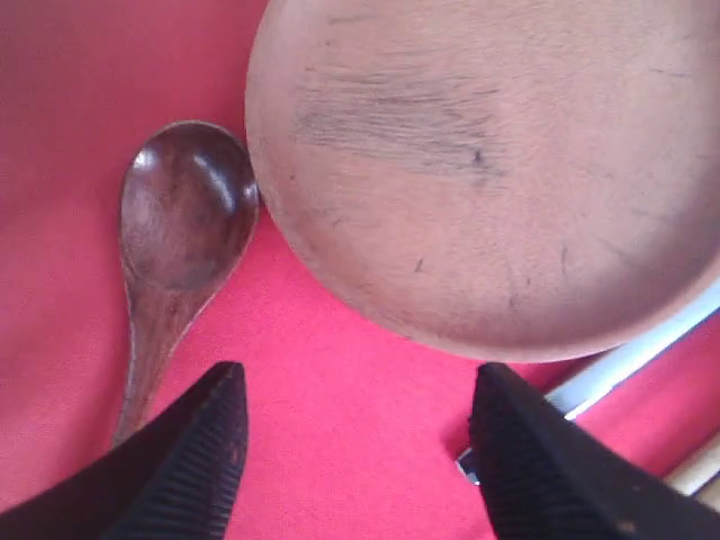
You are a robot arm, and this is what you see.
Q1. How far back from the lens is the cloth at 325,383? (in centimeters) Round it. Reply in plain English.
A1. Its depth is about 16 centimetres.

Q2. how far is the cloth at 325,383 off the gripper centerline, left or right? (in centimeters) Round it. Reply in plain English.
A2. Roughly 1 centimetre left.

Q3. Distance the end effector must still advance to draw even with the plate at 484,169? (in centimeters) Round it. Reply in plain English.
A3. Close to 6 centimetres.

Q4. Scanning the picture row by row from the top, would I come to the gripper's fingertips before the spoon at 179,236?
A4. No.

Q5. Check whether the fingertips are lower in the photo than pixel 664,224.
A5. Yes.

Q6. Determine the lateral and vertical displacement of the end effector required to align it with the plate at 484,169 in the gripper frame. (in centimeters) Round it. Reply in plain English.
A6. Shift 4 centimetres right and 4 centimetres up.

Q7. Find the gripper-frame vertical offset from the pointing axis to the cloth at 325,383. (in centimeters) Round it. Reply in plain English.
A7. You'd move 2 centimetres down.

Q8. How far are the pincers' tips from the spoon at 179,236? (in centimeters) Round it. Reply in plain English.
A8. approx 8 centimetres

